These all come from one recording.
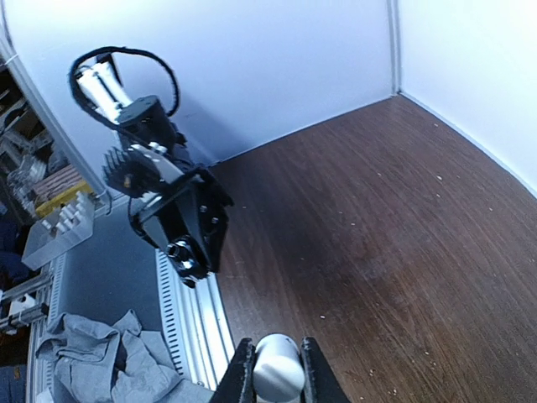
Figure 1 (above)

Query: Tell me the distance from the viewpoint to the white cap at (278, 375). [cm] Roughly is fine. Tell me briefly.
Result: Looks like 7 cm.
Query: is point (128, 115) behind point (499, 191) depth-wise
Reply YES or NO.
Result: NO
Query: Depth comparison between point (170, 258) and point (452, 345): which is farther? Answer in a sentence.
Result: Point (452, 345) is deeper.
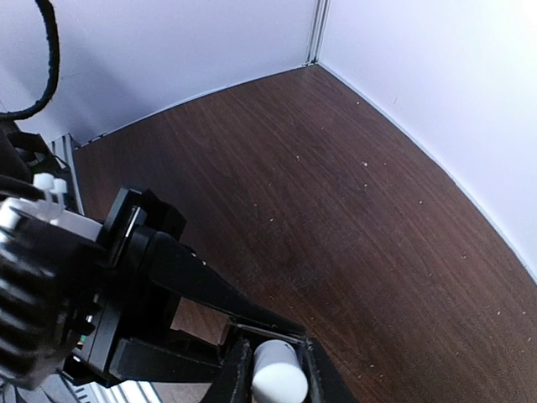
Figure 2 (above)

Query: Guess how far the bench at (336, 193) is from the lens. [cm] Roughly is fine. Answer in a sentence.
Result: I'd estimate 51 cm.
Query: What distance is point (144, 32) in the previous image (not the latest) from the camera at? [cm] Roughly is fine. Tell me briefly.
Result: Somewhere near 55 cm.
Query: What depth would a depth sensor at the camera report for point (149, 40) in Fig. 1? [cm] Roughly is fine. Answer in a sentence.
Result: The depth is 56 cm.
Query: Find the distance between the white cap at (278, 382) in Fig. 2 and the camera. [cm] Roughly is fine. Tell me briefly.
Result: Depth: 6 cm.
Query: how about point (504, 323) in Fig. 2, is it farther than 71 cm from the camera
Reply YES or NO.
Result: NO
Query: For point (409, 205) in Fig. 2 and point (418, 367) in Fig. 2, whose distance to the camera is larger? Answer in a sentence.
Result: Point (409, 205) in Fig. 2, it's more distant.
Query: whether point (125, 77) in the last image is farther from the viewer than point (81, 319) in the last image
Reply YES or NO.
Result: YES
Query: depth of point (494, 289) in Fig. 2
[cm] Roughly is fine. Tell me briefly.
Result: About 42 cm from the camera.
